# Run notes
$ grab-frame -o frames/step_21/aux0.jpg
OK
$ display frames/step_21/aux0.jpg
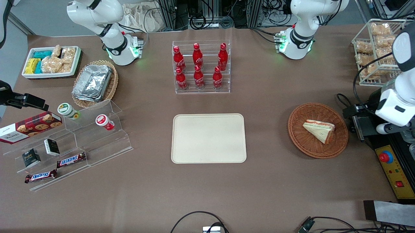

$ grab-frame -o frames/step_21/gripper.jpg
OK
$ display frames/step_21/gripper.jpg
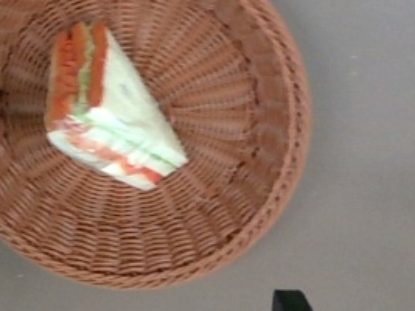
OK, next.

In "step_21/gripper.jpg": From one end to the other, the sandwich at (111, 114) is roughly 0.144 m.
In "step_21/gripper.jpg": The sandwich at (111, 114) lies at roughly 0.398 m from the camera.
